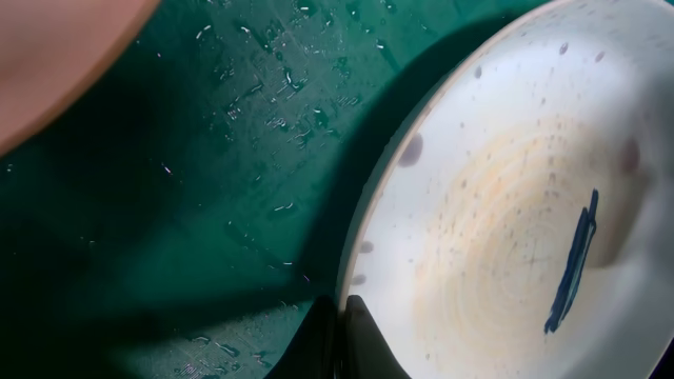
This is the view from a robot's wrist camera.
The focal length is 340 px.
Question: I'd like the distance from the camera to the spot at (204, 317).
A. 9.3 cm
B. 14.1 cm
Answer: A. 9.3 cm

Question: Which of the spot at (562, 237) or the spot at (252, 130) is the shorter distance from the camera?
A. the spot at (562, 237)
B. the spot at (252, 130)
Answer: B. the spot at (252, 130)

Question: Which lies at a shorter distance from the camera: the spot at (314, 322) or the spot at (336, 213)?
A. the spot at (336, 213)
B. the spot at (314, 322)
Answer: B. the spot at (314, 322)

